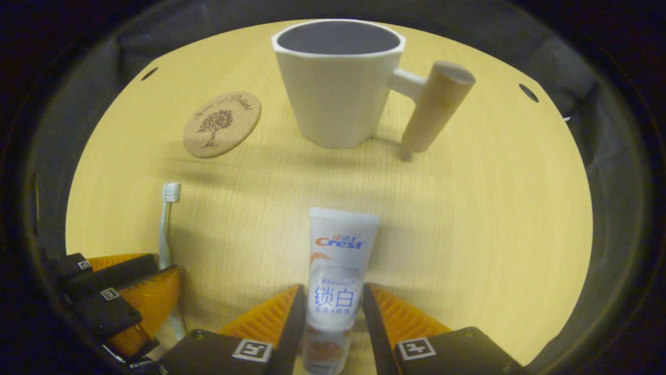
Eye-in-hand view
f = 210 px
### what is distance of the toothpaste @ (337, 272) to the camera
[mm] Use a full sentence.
Seen from the camera, the toothpaste @ (337, 272) lies at a depth of 116 mm.

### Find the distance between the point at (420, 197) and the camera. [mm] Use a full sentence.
The depth of the point at (420, 197) is 161 mm.

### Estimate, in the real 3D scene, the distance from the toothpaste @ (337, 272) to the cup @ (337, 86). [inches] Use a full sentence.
Measured in 3D, the distance from the toothpaste @ (337, 272) to the cup @ (337, 86) is 4.9 in.

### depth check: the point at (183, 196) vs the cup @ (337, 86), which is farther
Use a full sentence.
Of the point at (183, 196) and the cup @ (337, 86), the one farther from the camera is the point at (183, 196).

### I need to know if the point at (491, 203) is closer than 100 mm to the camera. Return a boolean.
False

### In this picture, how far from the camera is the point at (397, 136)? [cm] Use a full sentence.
Seen from the camera, the point at (397, 136) lies at a depth of 18.1 cm.

